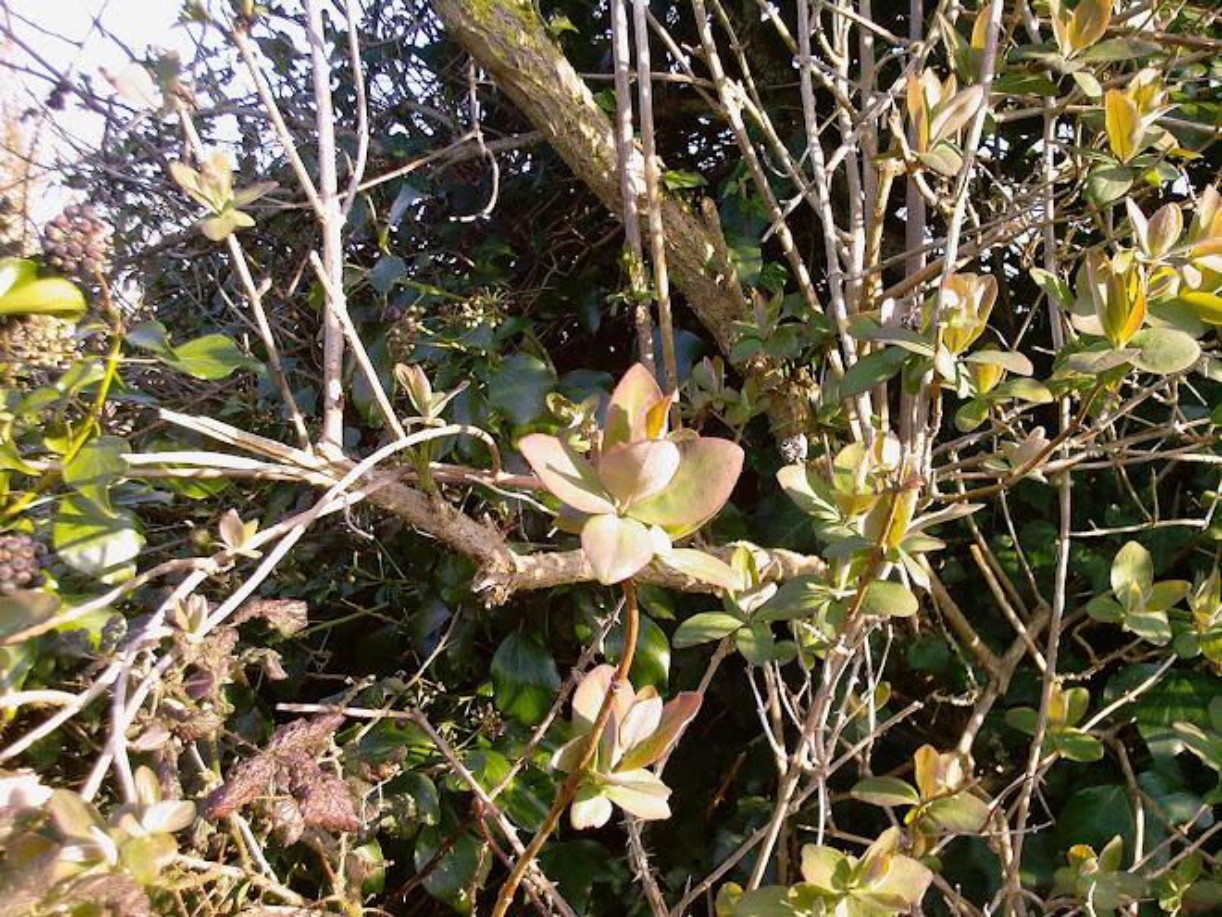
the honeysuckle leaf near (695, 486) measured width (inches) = 1
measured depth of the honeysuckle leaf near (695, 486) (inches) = 15
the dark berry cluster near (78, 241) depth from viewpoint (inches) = 20
